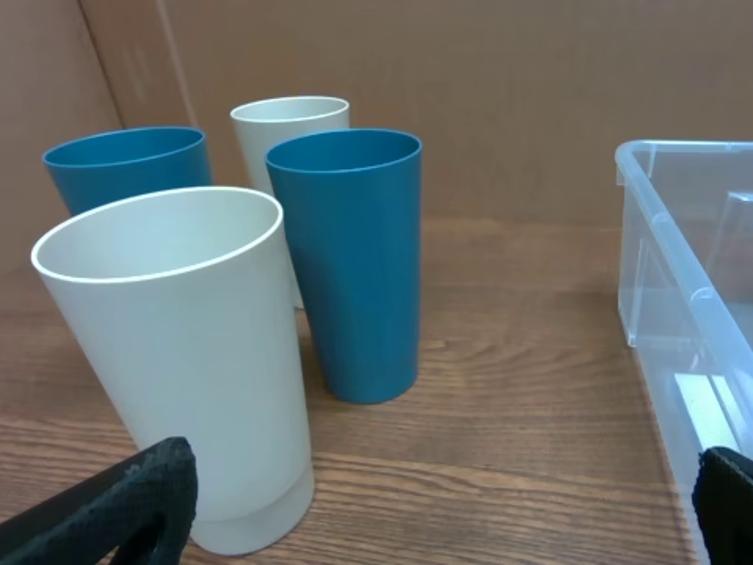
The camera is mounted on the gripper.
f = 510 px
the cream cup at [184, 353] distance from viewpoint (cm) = 18.6
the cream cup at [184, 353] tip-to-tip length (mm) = 177
